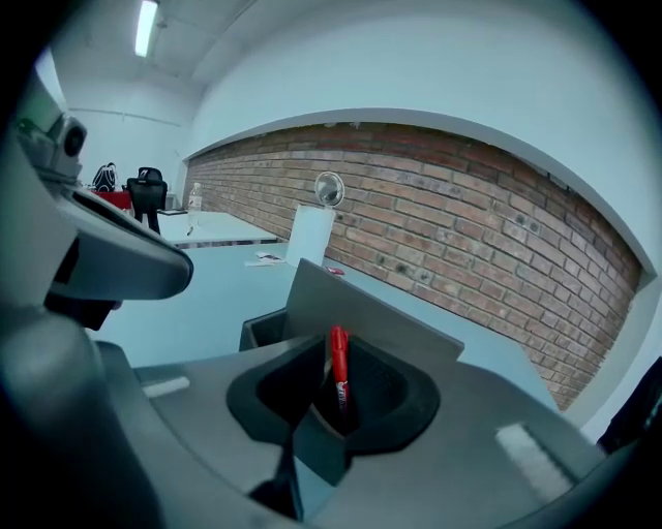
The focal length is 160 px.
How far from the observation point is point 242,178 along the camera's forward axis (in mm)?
1067

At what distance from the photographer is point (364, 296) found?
0.122m

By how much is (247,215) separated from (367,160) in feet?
2.997

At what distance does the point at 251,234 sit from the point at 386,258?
2.370ft

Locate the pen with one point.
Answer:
(338, 373)

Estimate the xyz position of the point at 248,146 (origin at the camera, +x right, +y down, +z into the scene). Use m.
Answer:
(-0.690, -0.937, 1.007)

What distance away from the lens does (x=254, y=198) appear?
3.273 ft

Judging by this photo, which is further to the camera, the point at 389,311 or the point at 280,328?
the point at 280,328

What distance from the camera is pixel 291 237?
0.539 meters

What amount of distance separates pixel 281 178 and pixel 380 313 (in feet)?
3.226

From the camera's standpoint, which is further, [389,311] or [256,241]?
[256,241]

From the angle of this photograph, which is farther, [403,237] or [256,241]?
[256,241]

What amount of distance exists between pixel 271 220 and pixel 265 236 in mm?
131

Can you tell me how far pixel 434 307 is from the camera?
1.707 ft

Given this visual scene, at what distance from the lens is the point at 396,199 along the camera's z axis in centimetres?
57.5

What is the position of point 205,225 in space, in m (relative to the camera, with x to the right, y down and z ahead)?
(-0.713, -0.198, 0.714)

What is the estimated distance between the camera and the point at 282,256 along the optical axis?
58.4 cm

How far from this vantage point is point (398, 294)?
0.550 metres
